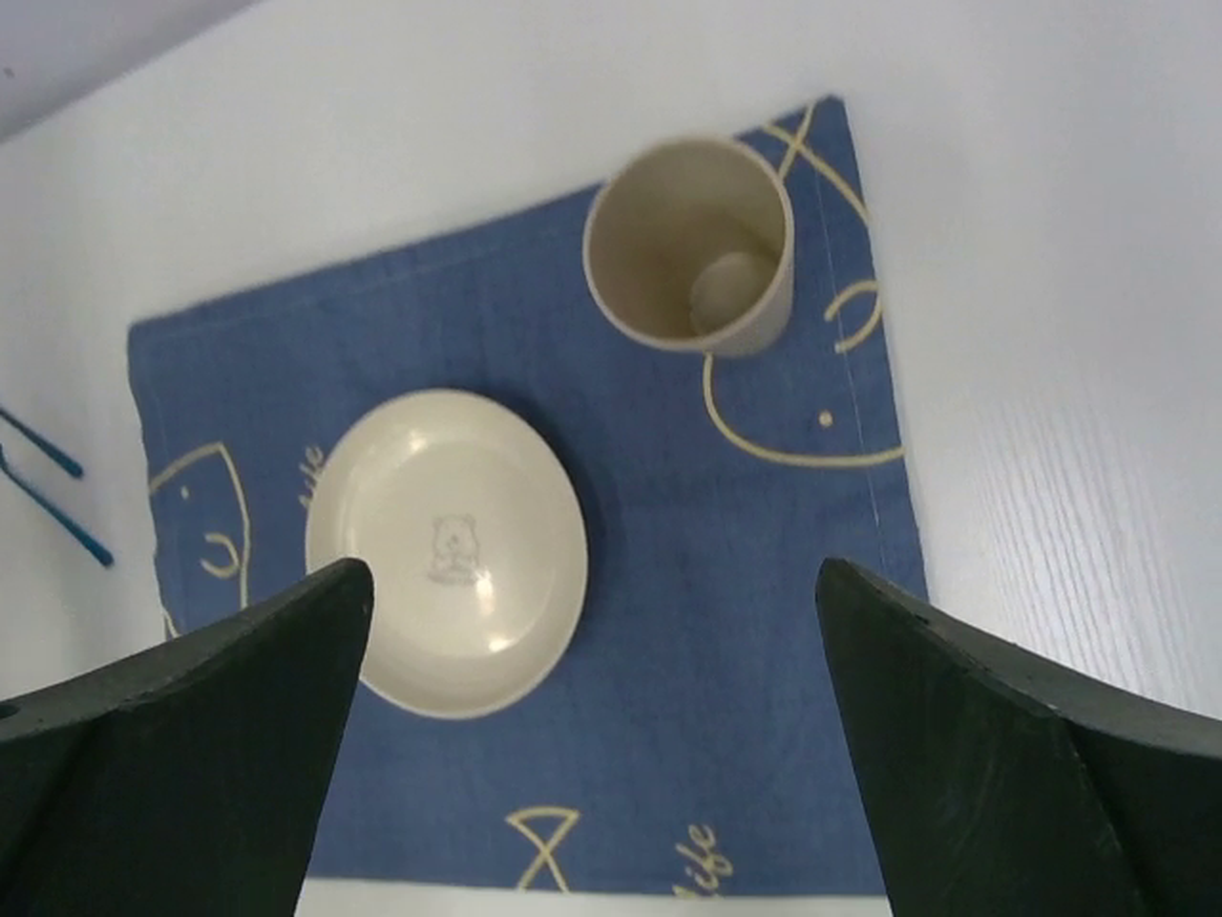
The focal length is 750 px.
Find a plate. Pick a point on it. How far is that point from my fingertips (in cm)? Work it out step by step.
Where the fingertips would meet: pixel (592, 567), depth ≈ 14.9 cm
Plate: pixel (443, 491), depth ≈ 47.8 cm
Ahead = object depth − fingertip depth = 47.8 − 14.9 = 32.9 cm
Right of the fingertips ≈ -10.3 cm
Down from the fingertips ≈ -0.3 cm
Total distance = √(ahead² + right² + down²) = √(32.9² + (-10.3)² + (-0.3)²) = 34.5 cm
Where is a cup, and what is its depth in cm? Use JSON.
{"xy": [690, 230], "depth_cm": 37.9}
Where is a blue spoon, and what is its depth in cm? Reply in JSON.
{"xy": [62, 516], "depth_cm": 60.6}
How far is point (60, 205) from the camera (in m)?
0.610
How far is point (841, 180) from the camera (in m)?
0.400
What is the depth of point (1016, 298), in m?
0.373
